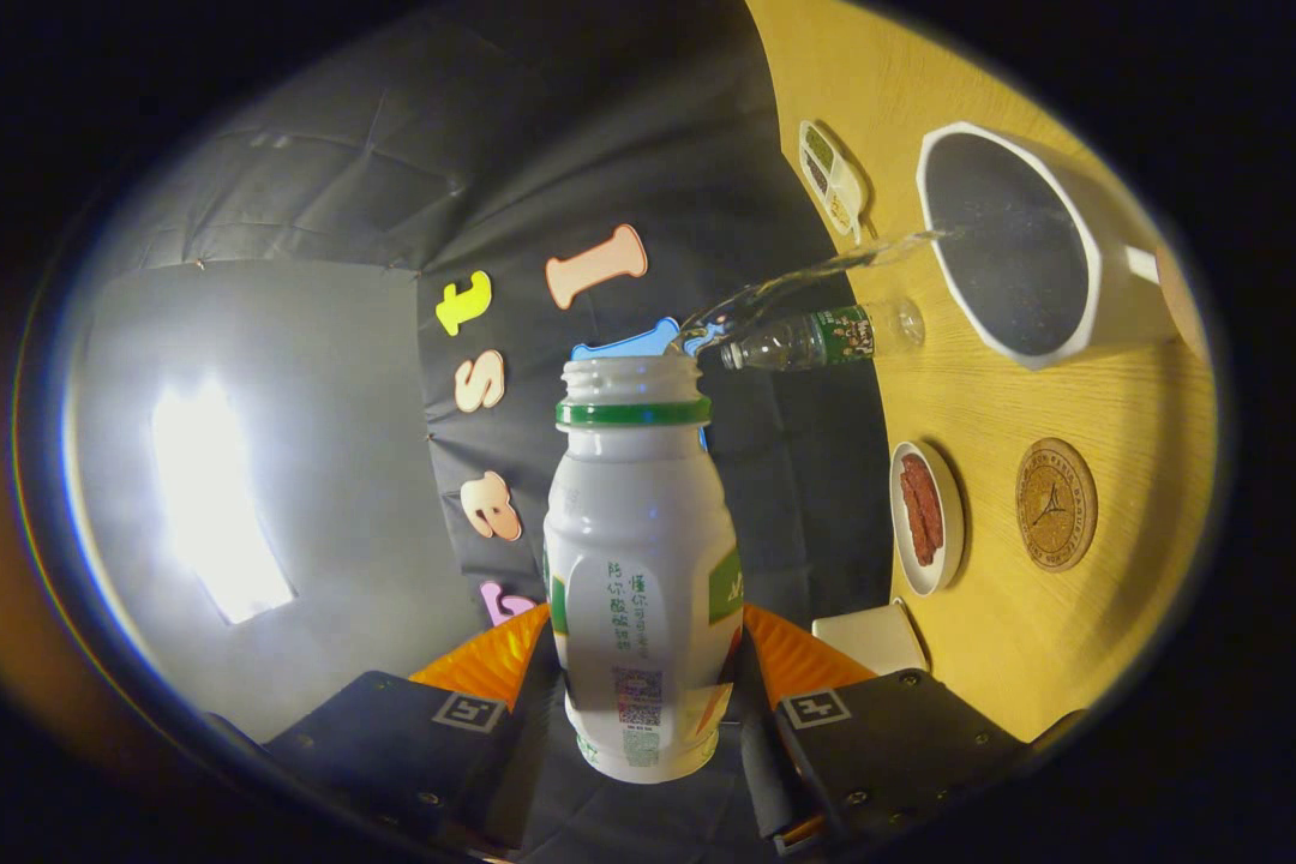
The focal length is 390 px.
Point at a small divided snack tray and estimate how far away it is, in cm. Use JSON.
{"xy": [831, 174], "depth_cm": 32.9}
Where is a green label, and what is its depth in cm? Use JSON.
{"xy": [833, 334], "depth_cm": 32.3}
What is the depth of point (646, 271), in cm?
79.0
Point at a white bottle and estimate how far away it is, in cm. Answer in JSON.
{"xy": [639, 564], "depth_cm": 8.1}
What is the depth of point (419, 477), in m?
1.338
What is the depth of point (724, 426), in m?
0.763
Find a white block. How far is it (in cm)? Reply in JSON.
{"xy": [869, 636], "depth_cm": 37.0}
